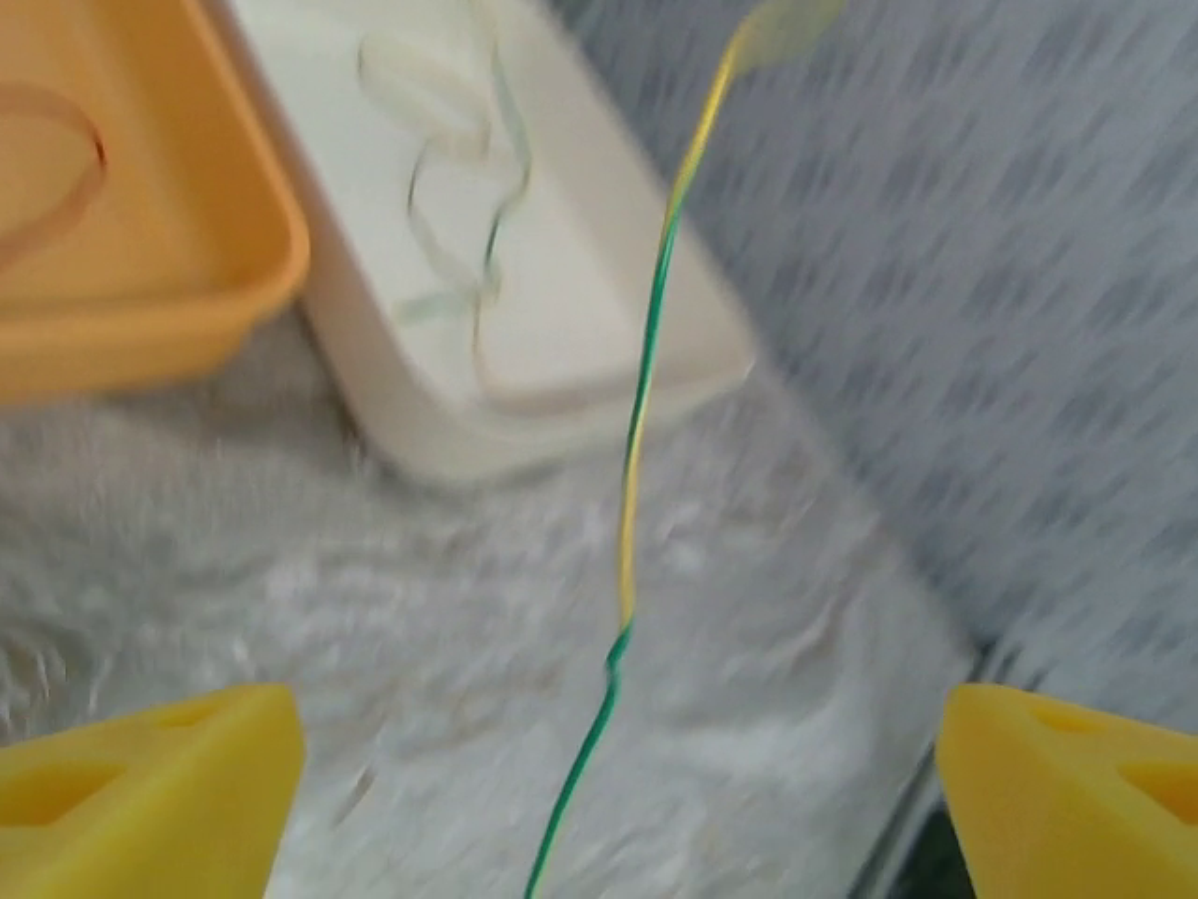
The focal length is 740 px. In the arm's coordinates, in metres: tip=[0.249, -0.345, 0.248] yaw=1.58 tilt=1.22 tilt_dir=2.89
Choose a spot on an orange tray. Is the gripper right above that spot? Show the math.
Orange tray: pixel (156, 233)
Going straight down, the gripper lands: below the picture
Error right in the picture ≈ -0.119 m
Error up in the picture ≈ 0.265 m
Picture right, in the arm's axes = (cos(yaw), sin(yaw)) = (cos(1.58), sin(1.58)) = (-0.009, 1.000)
Picture up, in the arm's axes = (-sin(yaw), cos(yaw)) = (-1.000, -0.009)
Move = error right · picture right + error up · picture up = -0.119 · (-0.009, 1.000) + 0.265 · (-1.000, -0.009) = (-0.264, -0.121) m
Goal = tip + move = (0.249, -0.345) + (-0.264, -0.121) = (-0.015, -0.466) m
Distance to move = √((-0.264)² + (-0.121)²) = 0.290 m
Lined up (within 0.02 m)? 0.290 ≥ 0.02, so no
